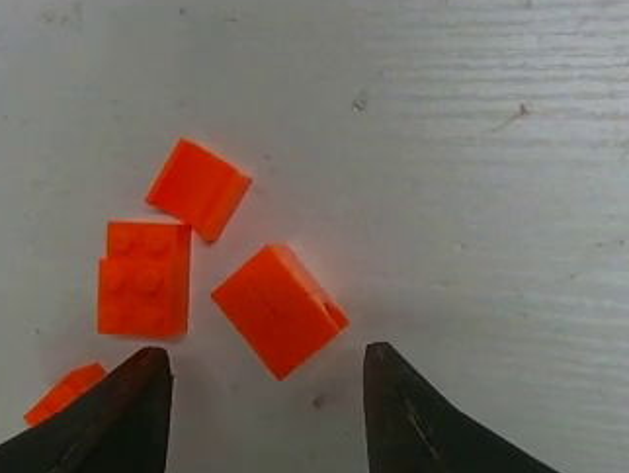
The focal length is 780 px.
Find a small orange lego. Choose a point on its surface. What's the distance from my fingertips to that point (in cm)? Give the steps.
Where the fingertips would meet: at (265, 361), depth ≈ 14.9 cm
Small orange lego: at (143, 274), depth ≈ 16.0 cm
Ahead = object depth - fingertip depth = 16.0 - 14.9 = 1.1 cm
Right of the fingertips ≈ -2.6 cm
Down from the fingertips ≈ -1.7 cm
Total distance = √(ahead² + right² + down²) = √(1.1² + (-2.6)² + (-1.7)²) = 3.3 cm
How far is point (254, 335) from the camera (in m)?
0.153
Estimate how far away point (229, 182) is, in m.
0.162
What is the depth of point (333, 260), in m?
0.165
